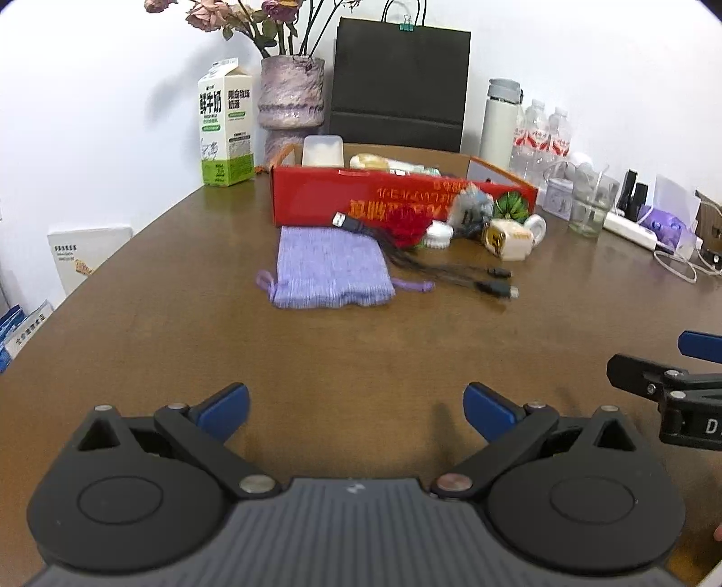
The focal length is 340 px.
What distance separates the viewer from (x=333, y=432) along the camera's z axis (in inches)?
6.13

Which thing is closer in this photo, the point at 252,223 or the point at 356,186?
the point at 356,186

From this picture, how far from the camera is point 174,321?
0.219m

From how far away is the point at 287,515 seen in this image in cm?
5.0

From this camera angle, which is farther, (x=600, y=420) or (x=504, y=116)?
(x=504, y=116)

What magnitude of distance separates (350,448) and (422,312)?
0.126m

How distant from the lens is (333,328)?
224 millimetres

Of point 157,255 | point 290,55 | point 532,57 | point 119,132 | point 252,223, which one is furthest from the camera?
point 119,132

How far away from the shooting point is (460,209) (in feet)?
1.110

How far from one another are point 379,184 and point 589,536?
0.353 meters

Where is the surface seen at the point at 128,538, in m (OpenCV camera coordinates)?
(-0.038, 0.039, 0.035)

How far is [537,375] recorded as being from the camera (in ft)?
0.634

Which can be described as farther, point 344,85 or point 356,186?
point 344,85

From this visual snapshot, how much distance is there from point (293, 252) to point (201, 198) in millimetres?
280

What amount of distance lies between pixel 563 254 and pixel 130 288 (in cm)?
48.7

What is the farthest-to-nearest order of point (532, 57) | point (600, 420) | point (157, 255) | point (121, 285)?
1. point (532, 57)
2. point (157, 255)
3. point (121, 285)
4. point (600, 420)

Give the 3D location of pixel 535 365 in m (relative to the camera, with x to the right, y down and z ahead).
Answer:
(0.119, 0.042, 0.201)

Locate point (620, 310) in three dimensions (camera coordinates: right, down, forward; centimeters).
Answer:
(27.3, 0.8, 27.1)

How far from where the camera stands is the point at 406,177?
1.129 feet

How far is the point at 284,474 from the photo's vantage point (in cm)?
13.4

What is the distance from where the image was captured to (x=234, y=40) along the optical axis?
0.538m

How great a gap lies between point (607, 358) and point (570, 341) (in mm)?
36

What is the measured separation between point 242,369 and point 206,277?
124mm
